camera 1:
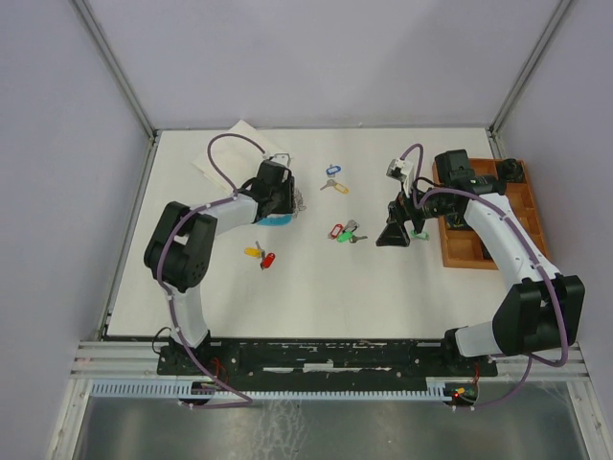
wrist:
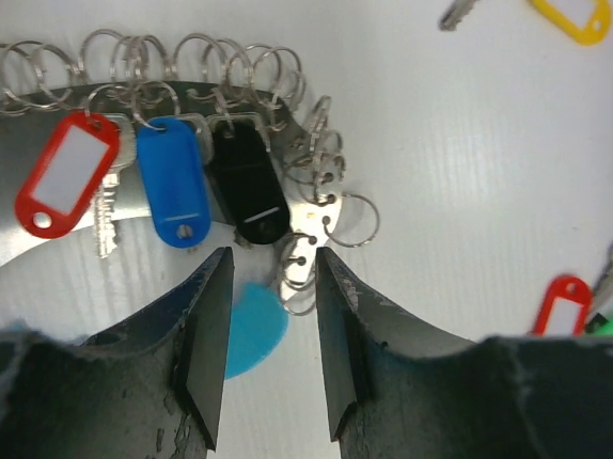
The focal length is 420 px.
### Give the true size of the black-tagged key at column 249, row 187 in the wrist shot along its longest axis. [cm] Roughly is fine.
5

